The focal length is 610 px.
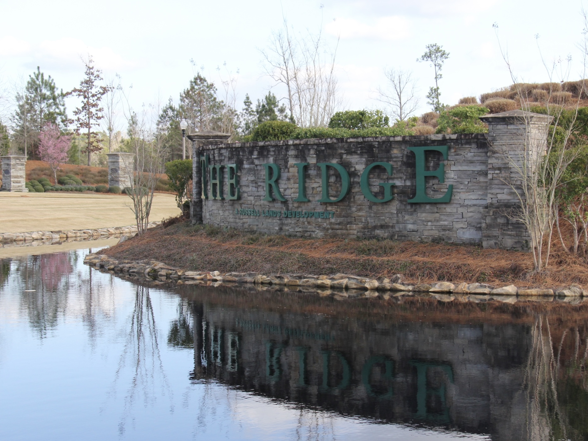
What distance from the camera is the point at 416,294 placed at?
1236cm

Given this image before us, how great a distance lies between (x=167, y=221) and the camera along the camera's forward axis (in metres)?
22.1

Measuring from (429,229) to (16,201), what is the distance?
90.7 ft

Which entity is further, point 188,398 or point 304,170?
point 304,170

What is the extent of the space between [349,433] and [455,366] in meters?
2.41

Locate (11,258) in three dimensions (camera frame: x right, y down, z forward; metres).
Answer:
(-8.86, 1.21, 19.40)

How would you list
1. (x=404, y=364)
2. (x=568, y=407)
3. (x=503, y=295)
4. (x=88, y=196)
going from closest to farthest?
1. (x=568, y=407)
2. (x=404, y=364)
3. (x=503, y=295)
4. (x=88, y=196)

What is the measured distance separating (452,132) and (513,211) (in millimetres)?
4671

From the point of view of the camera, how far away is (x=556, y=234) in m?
14.3

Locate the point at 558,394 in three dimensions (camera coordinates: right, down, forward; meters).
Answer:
(2.81, 1.85, 6.44)

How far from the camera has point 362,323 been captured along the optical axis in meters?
9.91

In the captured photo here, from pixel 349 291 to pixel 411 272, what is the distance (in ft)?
4.78

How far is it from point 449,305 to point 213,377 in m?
5.39

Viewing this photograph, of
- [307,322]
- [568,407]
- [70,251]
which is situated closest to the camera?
[568,407]

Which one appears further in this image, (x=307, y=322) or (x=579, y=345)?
(x=307, y=322)

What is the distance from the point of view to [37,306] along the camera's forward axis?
39.6ft

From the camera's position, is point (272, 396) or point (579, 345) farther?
point (579, 345)

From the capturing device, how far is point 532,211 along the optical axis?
43.1 feet

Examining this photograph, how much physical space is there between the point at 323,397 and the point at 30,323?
6.28m

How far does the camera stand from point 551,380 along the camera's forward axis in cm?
690

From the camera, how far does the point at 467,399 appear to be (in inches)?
254

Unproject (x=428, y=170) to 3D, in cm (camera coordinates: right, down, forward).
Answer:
(322, -119, 1455)

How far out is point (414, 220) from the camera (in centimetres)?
1477
